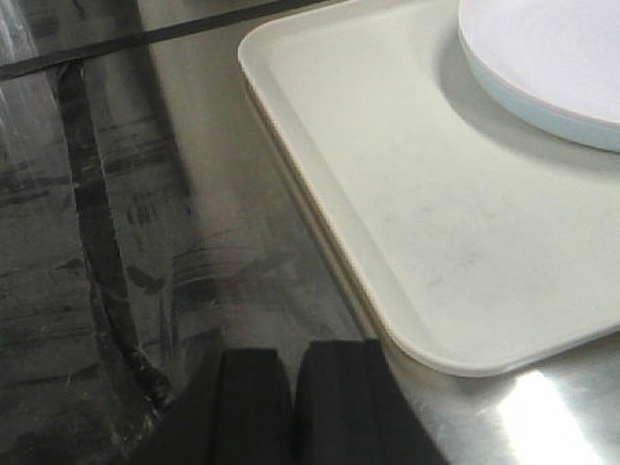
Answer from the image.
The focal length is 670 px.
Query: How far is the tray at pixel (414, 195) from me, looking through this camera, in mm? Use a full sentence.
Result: From the lens, the tray at pixel (414, 195) is about 320 millimetres away.
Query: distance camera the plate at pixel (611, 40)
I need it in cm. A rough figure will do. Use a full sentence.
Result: The camera sees the plate at pixel (611, 40) at a depth of 38 centimetres.
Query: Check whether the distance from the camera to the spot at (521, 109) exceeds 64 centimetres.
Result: nope
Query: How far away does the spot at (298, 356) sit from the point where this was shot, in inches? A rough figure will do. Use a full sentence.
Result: In this image, the depth of the spot at (298, 356) is roughly 10 inches.
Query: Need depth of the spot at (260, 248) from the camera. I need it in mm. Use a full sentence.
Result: The spot at (260, 248) is at a depth of 307 millimetres.
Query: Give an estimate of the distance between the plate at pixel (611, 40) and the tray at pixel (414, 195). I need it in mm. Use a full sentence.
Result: The distance from the plate at pixel (611, 40) to the tray at pixel (414, 195) is 160 millimetres.
